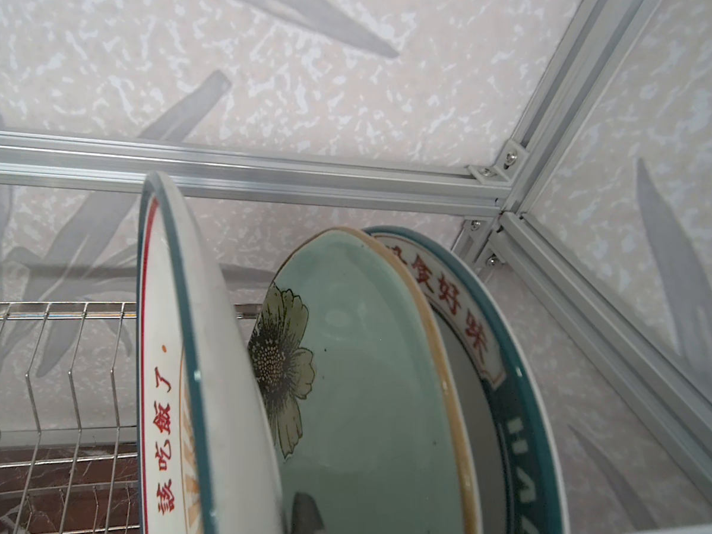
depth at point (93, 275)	14.3 inches
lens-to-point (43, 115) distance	10.5 inches
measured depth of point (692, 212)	12.2 inches
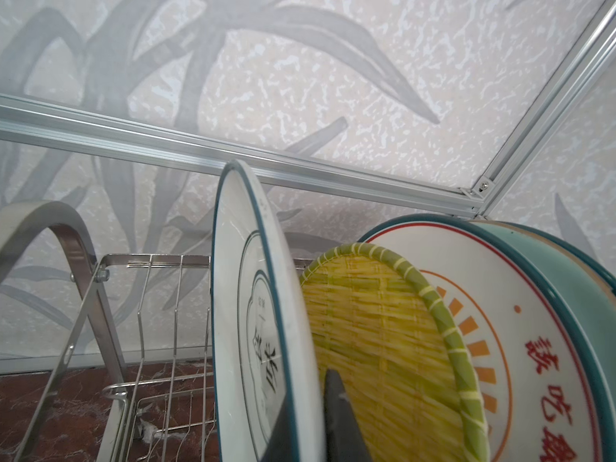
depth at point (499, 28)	11.7 inches
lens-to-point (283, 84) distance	11.2 inches
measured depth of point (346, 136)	13.3 inches
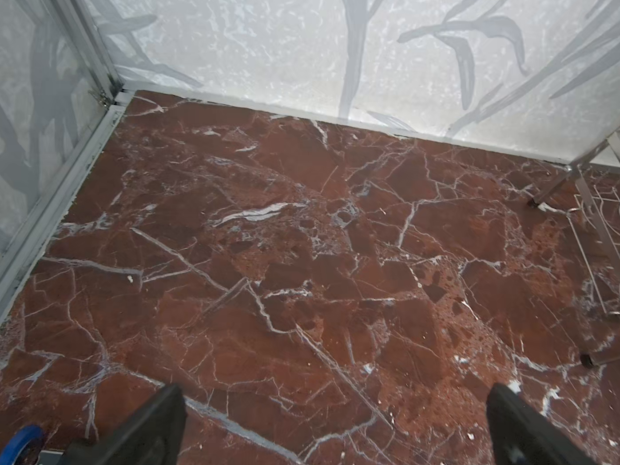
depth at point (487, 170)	19.3 inches
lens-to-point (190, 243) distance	14.9 inches
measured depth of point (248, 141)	18.5 inches
